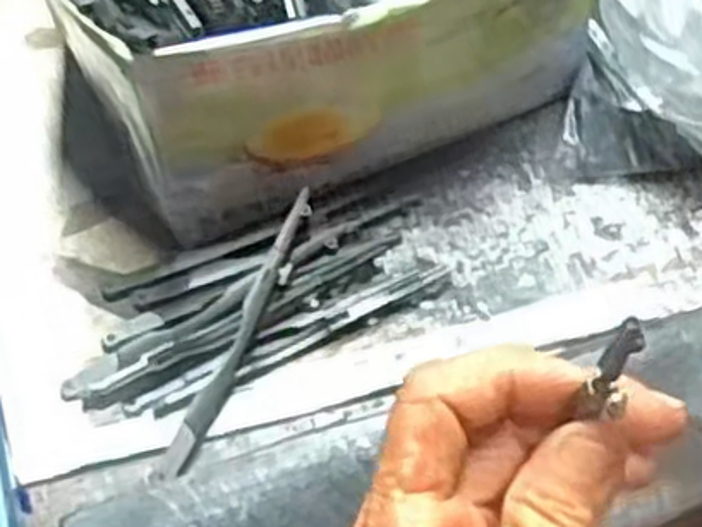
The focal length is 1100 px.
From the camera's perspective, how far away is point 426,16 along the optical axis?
1.039 ft

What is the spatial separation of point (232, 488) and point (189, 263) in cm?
8.4

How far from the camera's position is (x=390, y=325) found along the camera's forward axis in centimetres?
36.8

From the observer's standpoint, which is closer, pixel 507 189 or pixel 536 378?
pixel 536 378

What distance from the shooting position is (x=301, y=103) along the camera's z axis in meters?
0.338

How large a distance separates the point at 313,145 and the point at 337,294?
0.050m

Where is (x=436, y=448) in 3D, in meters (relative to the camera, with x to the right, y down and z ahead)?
(0.019, 0.040, 0.244)

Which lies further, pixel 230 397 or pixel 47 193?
pixel 47 193

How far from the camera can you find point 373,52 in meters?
0.320

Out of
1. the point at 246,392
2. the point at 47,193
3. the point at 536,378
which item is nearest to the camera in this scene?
the point at 536,378

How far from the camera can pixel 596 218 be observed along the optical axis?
381mm

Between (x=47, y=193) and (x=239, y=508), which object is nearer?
(x=239, y=508)

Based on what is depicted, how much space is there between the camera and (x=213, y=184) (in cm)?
36.1

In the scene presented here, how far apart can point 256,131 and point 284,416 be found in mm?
90

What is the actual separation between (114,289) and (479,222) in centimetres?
12.6

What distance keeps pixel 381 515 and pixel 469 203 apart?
0.168 metres

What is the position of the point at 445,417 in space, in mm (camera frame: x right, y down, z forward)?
(21, 34, 244)

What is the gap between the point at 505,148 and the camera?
0.399 metres

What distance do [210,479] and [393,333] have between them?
0.078 metres

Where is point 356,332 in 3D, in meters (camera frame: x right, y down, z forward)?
(0.002, 0.022, 0.367)

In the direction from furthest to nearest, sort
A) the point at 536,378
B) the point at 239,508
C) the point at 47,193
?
1. the point at 47,193
2. the point at 239,508
3. the point at 536,378

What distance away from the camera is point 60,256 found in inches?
15.03

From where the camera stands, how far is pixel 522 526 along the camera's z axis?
0.817ft
